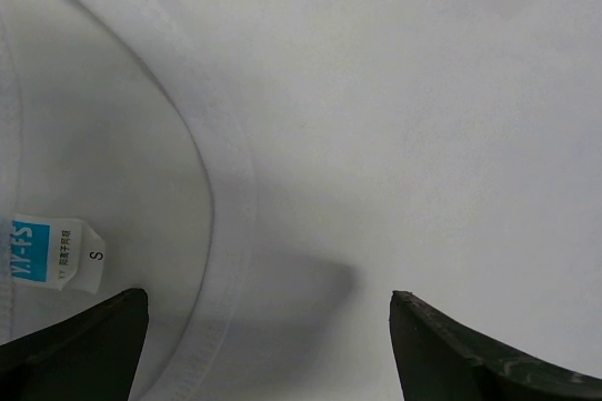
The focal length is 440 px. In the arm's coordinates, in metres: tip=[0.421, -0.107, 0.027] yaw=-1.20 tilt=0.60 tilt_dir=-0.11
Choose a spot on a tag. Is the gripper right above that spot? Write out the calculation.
Tag: at (57, 252)
Spot straight below the gripper: (255, 283)
Gap right in the image ≈ -0.065 m
Gap up in the image ≈ 0.019 m
Image right, in the arm's axes = (cos(yaw), sin(yaw)) = (cos(-1.20), sin(-1.20)) = (0.362, -0.932)
Image up, in the arm's axes = (-sin(yaw), cos(yaw)) = (0.932, 0.362)
Move = gap right × image right + gap up × image up = -0.065 × (0.362, -0.932) + 0.019 × (0.932, 0.362) = (-0.006, 0.067) m
New position = tip + move = (0.421, -0.107) + (-0.006, 0.067) = (0.415, -0.040) m
Distance to move = √((-0.006)² + 0.067²) = 0.067 m
Lined up (within 0.02 m)? 0.067 ≥ 0.02, so no
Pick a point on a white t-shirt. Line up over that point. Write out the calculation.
White t-shirt: at (434, 140)
Spot straight below the gripper: (255, 283)
Gap right in the image ≈ 0.068 m
Gap up in the image ≈ 0.050 m
Image right, in the arm's axes = (cos(yaw), sin(yaw)) = (cos(-1.20), sin(-1.20)) = (0.362, -0.932)
Image up, in the arm's axes = (-sin(yaw), cos(yaw)) = (0.932, 0.362)
Move = gap right × image right + gap up × image up = 0.068 × (0.362, -0.932) + 0.050 × (0.932, 0.362) = (0.071, -0.045) m
New position = tip + move = (0.421, -0.107) + (0.071, -0.045) = (0.492, -0.152) m
Distance to move = √(0.071² + (-0.045)²) = 0.084 m
Lined up to begin with (within 0.02 m)? 0.084 ≥ 0.02, so no
